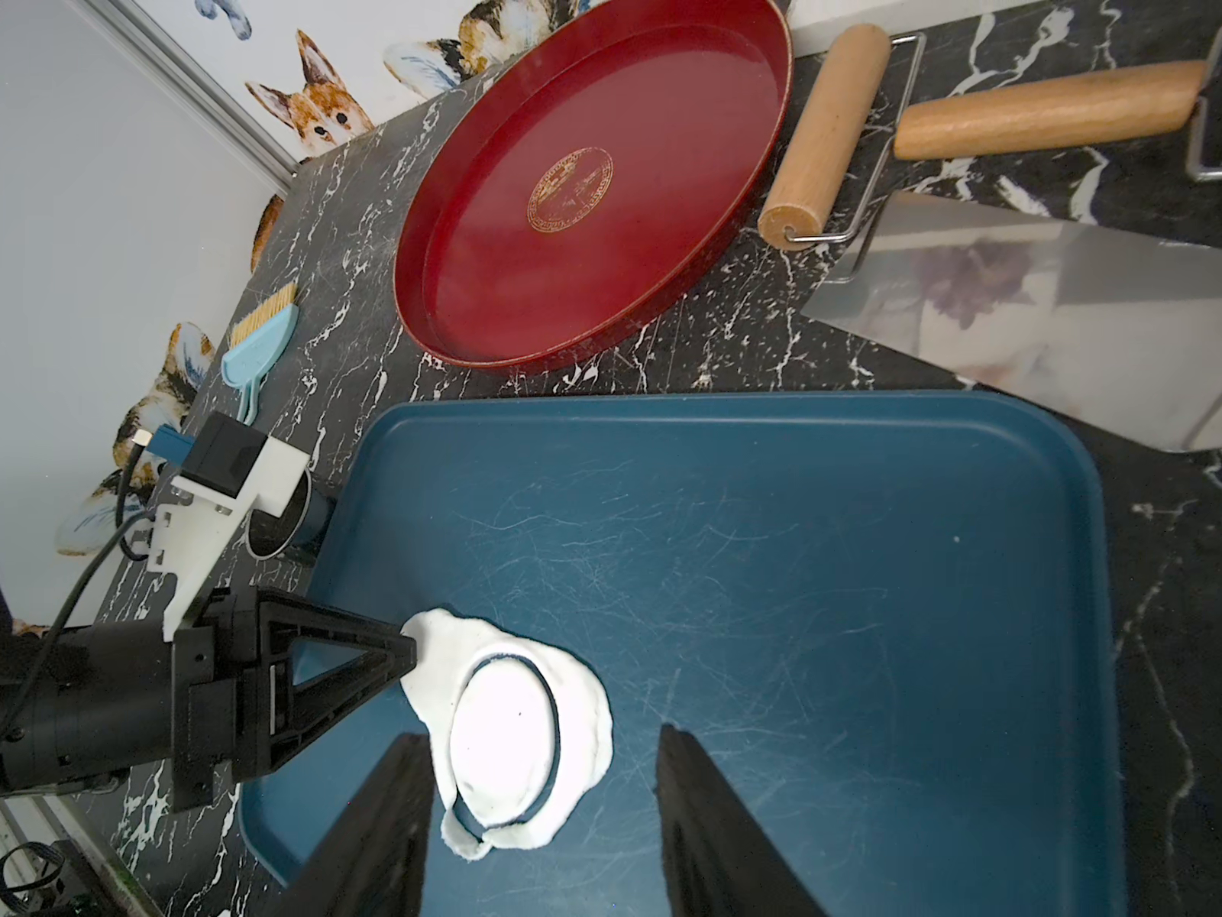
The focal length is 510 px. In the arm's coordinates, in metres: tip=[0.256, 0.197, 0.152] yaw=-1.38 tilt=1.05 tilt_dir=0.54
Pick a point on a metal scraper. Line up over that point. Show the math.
Metal scraper: at (1139, 332)
Going straight down, the gripper lands at: (725, 758)
Gap right in the image ≈ 0.163 m
Gap up in the image ≈ 0.124 m
Image right, in the arm's axes = (cos(yaw), sin(yaw)) = (cos(-1.38), sin(-1.38)) = (0.190, -0.982)
Image up, in the arm's axes = (-sin(yaw), cos(yaw)) = (0.982, 0.190)
Move = gap right × image right + gap up × image up = 0.163 × (0.190, -0.982) + 0.124 × (0.982, 0.190) = (0.153, -0.137) m
New position = tip + move = (0.256, 0.197) + (0.153, -0.137) = (0.409, 0.060) m
Distance to move = √(0.153² + (-0.137)²) = 0.205 m
Lined up before moving (within 0.02 m)? 0.205 ≥ 0.02, so no
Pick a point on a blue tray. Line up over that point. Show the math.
Blue tray: at (819, 575)
Going straight down, the gripper lands at: (725, 758)
Gap right in the image ≈ 0.045 m
Gap up in the image ≈ 0.060 m
Image right, in the arm's axes = (cos(yaw), sin(yaw)) = (cos(-1.38), sin(-1.38)) = (0.190, -0.982)
Image up, in the arm's axes = (-sin(yaw), cos(yaw)) = (0.982, 0.190)
Move = gap right × image right + gap up × image up = 0.045 × (0.190, -0.982) + 0.060 × (0.982, 0.190) = (0.067, -0.033) m
New position = tip + move = (0.256, 0.197) + (0.067, -0.033) = (0.323, 0.164) m
Distance to move = √(0.067² + (-0.033)²) = 0.075 m
Lined up before moving (within 0.02 m)? 0.075 ≥ 0.02, so no
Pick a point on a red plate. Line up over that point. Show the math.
Red plate: at (589, 183)
Going straight down, the gripper lands at: (725, 758)
Gap right in the image ≈ -0.042 m
Gap up in the image ≈ 0.342 m
Image right, in the arm's axes = (cos(yaw), sin(yaw)) = (cos(-1.38), sin(-1.38)) = (0.190, -0.982)
Image up, in the arm's axes = (-sin(yaw), cos(yaw)) = (0.982, 0.190)
Move = gap right × image right + gap up × image up = -0.042 × (0.190, -0.982) + 0.342 × (0.982, 0.190) = (0.328, 0.106) m
New position = tip + move = (0.256, 0.197) + (0.328, 0.106) = (0.584, 0.303) m
Distance to move = √(0.328² + 0.106²) = 0.345 m
Lined up before moving (within 0.02 m)? 0.345 ≥ 0.02, so no
